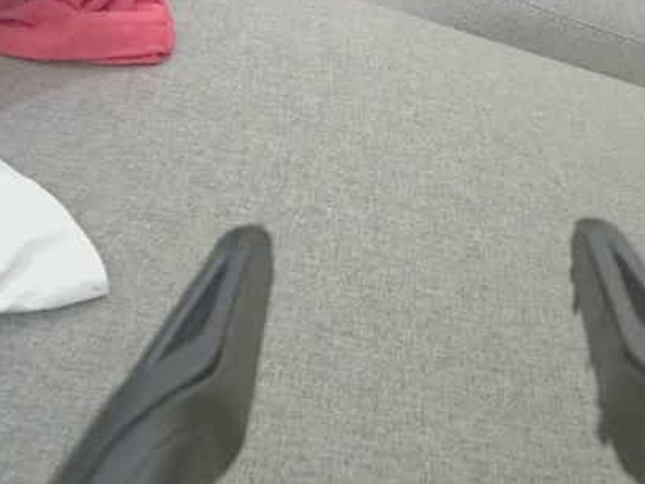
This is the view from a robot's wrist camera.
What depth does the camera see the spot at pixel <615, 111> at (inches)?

16.1

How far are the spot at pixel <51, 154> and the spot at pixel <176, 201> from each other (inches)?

1.8

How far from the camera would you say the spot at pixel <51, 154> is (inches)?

10.5

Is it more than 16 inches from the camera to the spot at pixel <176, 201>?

no

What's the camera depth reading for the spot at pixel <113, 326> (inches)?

8.9

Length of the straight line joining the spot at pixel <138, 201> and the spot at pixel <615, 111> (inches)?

10.7

